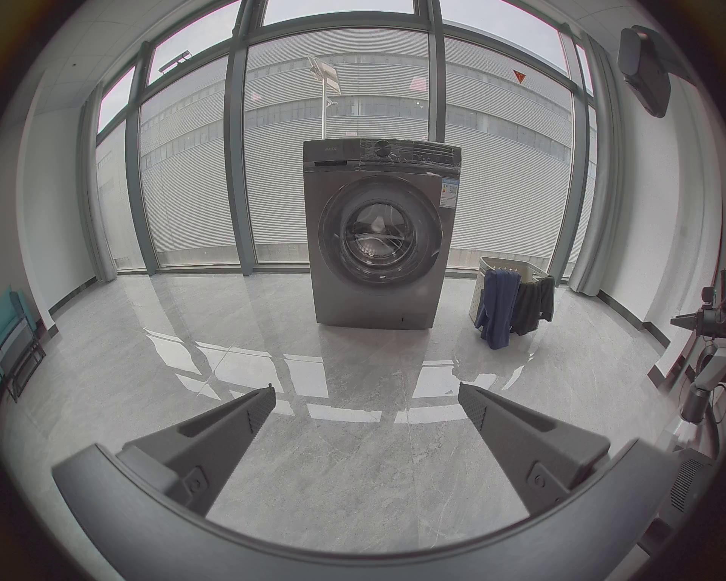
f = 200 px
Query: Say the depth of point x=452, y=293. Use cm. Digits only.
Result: 134.1
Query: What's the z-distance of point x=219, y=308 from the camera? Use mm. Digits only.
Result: 1105
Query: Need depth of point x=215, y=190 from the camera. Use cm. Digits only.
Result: 131.1
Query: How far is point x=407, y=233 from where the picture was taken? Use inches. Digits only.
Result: 29.5
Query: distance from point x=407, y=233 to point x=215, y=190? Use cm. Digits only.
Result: 164.1
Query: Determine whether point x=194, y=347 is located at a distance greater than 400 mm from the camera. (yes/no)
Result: yes
